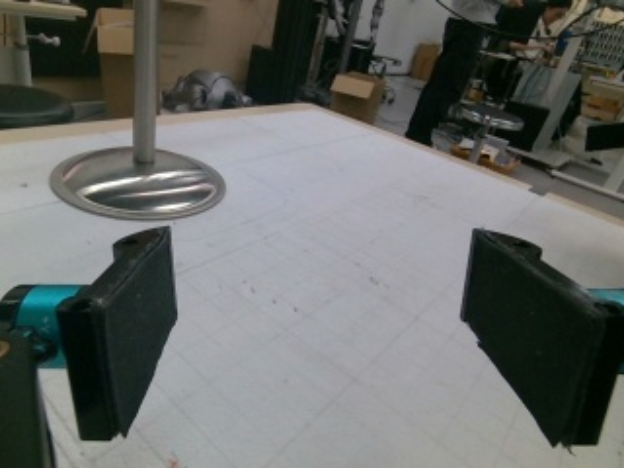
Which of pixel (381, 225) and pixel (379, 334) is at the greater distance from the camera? Pixel (381, 225)
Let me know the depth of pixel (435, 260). 361mm
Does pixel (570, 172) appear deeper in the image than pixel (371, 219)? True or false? True
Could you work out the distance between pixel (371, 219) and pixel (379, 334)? 159mm
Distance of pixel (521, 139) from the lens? 3318mm
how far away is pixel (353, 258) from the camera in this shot 334mm
